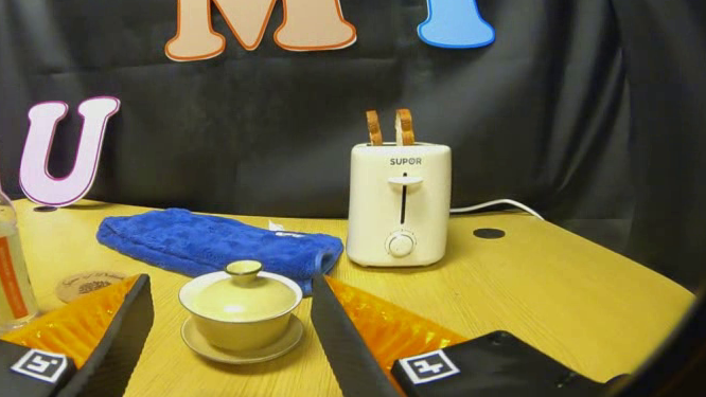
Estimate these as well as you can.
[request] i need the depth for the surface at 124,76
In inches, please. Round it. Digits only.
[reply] 22
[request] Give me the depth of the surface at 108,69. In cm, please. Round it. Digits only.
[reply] 56
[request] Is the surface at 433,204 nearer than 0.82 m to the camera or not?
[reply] yes
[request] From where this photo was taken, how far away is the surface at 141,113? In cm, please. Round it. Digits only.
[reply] 60
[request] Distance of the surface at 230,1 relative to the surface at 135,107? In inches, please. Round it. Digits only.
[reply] 13
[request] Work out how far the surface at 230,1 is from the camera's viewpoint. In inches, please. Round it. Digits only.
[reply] 21
